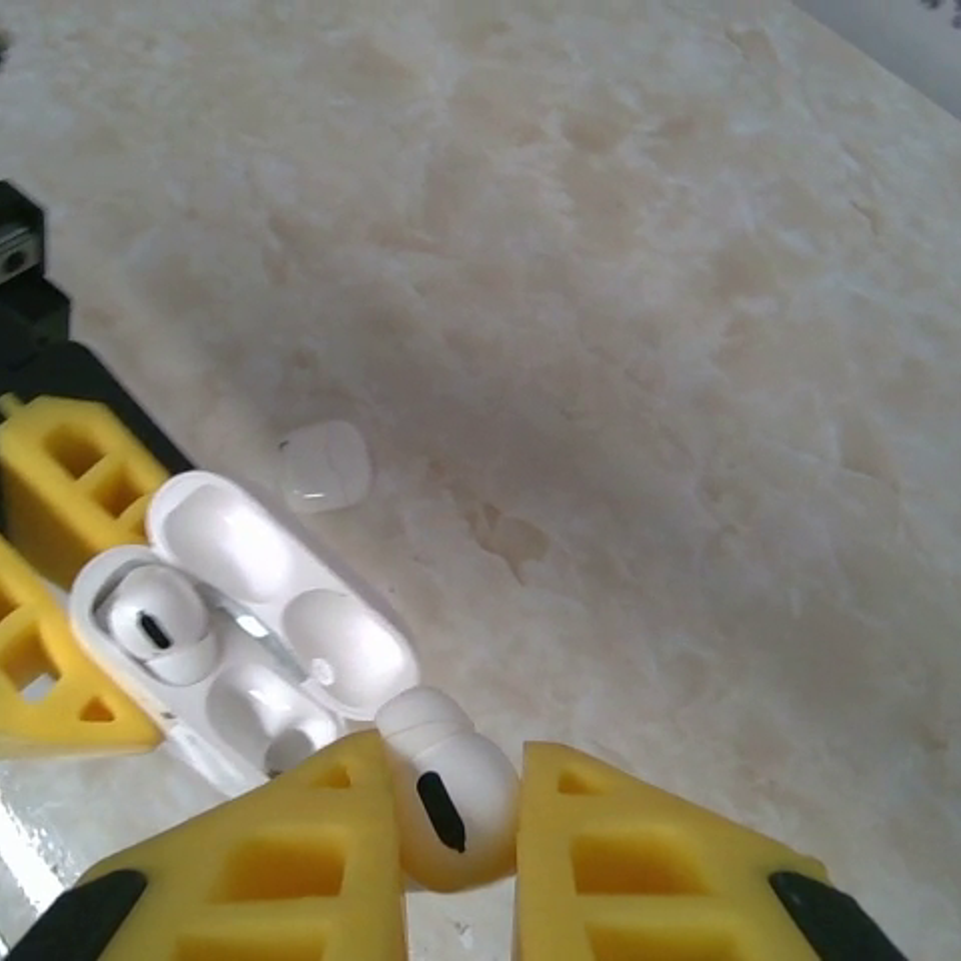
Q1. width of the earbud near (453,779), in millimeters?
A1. I'd put it at 12 millimeters.

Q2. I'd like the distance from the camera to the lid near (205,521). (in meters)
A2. Roughly 0.144 meters from the viewpoint.

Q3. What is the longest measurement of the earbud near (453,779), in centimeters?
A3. About 2.1 centimeters, I think.

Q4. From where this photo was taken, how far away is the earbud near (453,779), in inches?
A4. It's about 3.1 inches away.

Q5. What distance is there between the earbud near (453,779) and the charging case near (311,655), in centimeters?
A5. 7.5 centimeters or so.

